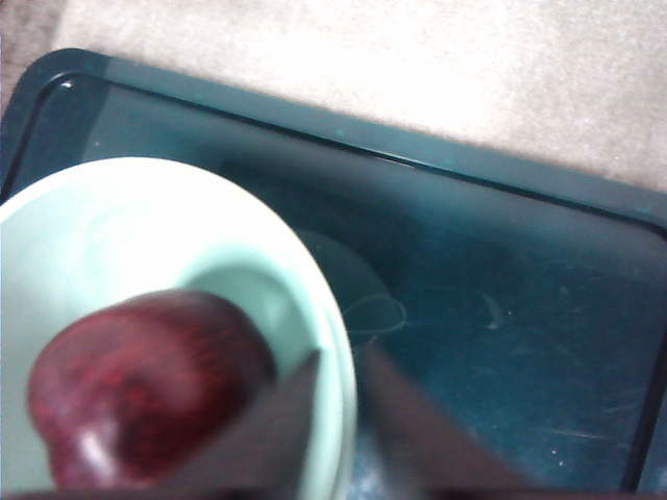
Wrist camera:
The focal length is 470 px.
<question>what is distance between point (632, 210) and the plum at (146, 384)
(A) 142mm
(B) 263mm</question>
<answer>(A)</answer>
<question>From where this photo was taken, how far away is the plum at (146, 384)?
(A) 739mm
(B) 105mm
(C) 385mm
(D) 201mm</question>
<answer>(B)</answer>
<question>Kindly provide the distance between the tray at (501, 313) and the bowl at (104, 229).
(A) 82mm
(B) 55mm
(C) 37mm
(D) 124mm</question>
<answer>(D)</answer>
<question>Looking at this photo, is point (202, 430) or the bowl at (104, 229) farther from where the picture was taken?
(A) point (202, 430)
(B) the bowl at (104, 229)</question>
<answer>(B)</answer>
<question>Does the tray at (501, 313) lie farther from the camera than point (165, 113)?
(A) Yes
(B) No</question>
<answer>(B)</answer>
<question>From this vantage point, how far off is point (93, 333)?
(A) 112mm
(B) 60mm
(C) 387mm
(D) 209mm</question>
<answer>(A)</answer>
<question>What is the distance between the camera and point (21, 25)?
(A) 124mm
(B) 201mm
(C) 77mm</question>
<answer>(B)</answer>
